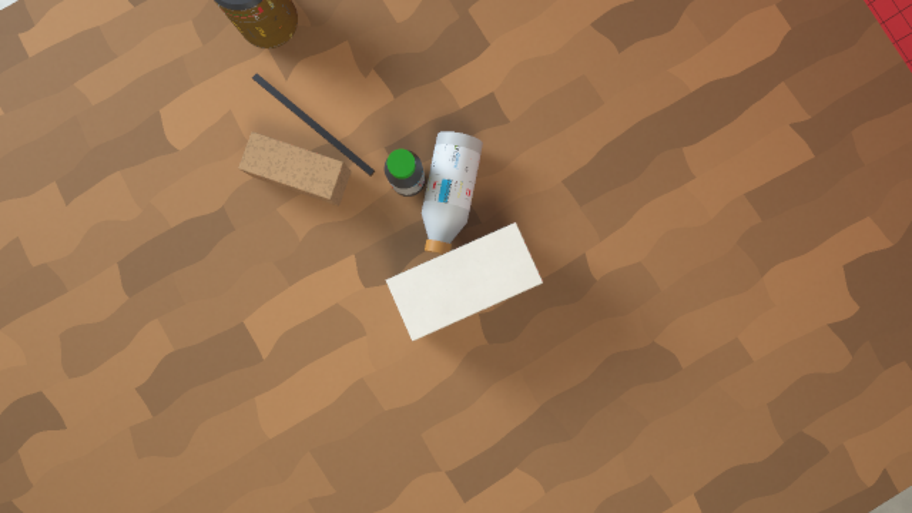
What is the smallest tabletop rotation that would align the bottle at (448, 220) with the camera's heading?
12°.
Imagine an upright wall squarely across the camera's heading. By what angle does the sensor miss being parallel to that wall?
86°.
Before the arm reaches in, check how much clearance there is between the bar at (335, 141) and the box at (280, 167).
1 centimetre.
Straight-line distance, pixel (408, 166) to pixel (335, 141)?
14 centimetres.
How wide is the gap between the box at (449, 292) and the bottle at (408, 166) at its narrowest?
9 centimetres.
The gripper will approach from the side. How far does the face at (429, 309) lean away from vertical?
90°.
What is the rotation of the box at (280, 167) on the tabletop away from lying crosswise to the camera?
19°.
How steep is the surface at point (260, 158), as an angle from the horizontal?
0°.
